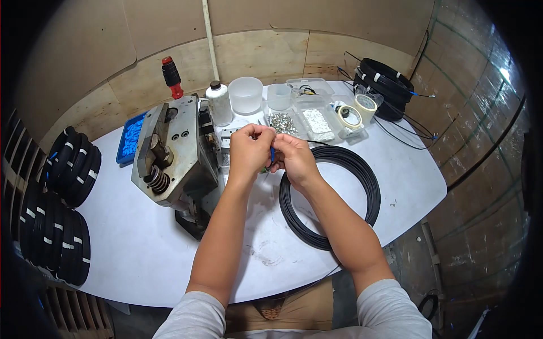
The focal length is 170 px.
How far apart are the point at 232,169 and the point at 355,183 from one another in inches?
14.80

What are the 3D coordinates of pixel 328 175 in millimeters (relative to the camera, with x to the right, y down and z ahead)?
(174, 13, 499)

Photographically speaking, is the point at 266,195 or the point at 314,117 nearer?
the point at 266,195

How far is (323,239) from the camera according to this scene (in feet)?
1.219

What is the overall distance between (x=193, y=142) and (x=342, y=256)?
0.363 metres

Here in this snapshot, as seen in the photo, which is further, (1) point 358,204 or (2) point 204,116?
(1) point 358,204

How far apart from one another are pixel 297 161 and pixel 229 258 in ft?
0.706

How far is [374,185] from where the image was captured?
1.405 feet

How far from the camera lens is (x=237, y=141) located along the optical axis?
0.300 m

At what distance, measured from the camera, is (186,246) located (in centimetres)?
38.0

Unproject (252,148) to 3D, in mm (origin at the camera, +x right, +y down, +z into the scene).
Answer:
(-30, -38, 289)

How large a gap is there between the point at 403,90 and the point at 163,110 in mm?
798

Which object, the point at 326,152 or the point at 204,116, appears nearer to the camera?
the point at 204,116

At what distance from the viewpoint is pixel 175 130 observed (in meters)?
0.284

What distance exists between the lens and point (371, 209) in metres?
0.419

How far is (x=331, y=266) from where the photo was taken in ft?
1.174

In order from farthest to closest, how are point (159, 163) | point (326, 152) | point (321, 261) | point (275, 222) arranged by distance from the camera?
point (326, 152)
point (275, 222)
point (321, 261)
point (159, 163)

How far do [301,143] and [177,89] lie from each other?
0.302m

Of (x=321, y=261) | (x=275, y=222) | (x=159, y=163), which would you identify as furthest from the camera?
(x=275, y=222)

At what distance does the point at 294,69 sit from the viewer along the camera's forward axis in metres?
0.805

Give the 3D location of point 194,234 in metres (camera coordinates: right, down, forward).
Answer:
(-0.191, 0.159, 0.392)

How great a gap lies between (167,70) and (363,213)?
604 millimetres

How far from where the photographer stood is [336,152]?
19.13 inches
